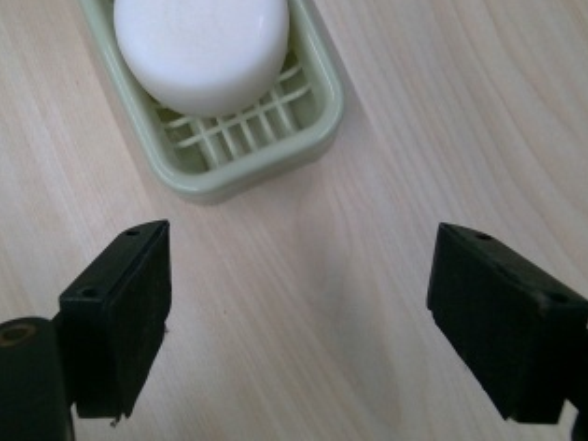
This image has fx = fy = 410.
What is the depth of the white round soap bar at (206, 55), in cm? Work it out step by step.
True size: about 6.0 cm
Edges: (122, 55), (284, 55)
Size in the image = 284 - 122 = 162 px
Depth = focal length * true size / size in the image = 410 * 6.0 / 162 = 15.2 cm
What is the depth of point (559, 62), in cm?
19.6
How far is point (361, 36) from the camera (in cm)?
19.8
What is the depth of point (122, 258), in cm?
8.1
